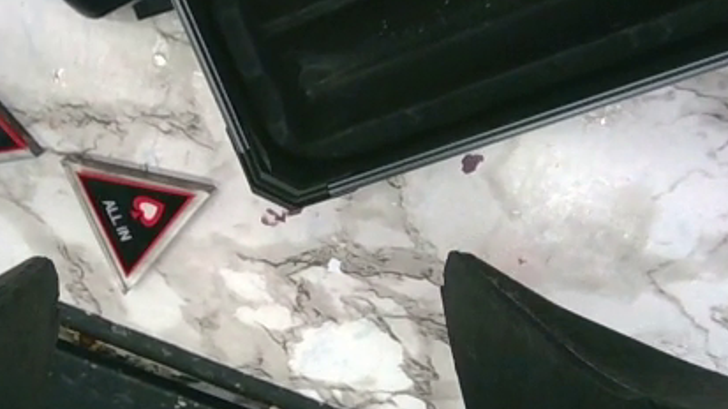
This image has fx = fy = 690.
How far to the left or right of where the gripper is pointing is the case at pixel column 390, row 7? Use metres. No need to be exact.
0.05 m right
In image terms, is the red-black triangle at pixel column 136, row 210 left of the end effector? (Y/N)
Y
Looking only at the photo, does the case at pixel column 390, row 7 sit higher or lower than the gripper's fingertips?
Higher
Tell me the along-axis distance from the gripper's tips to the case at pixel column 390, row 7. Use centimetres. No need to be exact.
Approximately 13 cm
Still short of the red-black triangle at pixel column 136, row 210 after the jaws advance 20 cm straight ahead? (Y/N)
N
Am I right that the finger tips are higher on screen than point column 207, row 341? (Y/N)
Y
